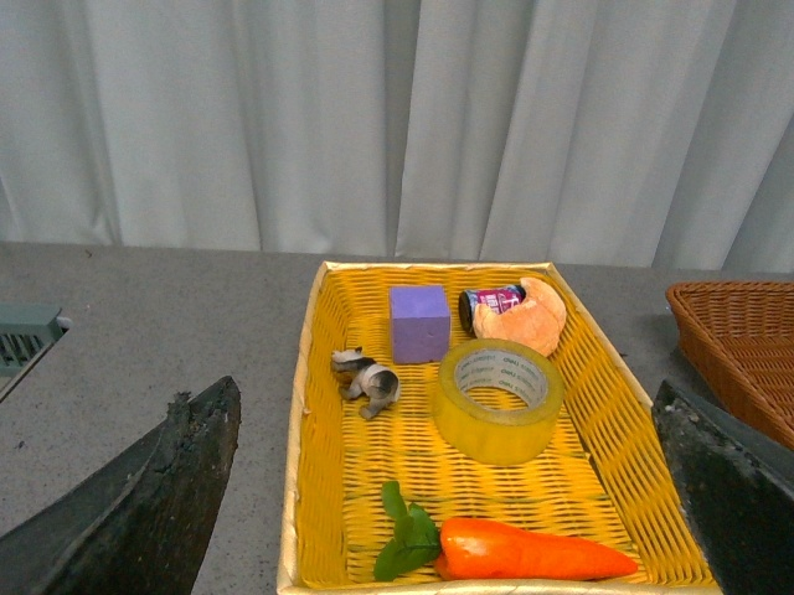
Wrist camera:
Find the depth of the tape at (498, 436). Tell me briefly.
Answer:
The camera is separated from the tape at (498, 436) by 397 mm.
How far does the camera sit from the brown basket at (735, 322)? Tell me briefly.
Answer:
The range from the camera to the brown basket at (735, 322) is 580 mm.
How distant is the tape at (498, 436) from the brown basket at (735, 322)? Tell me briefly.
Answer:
The distance from the brown basket at (735, 322) to the tape at (498, 436) is 377 mm.
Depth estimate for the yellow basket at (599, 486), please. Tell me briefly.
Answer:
The yellow basket at (599, 486) is at a depth of 401 mm.
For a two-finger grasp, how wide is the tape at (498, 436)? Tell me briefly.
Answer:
A gripper closing on the tape at (498, 436) needs an opening of about 100 mm.
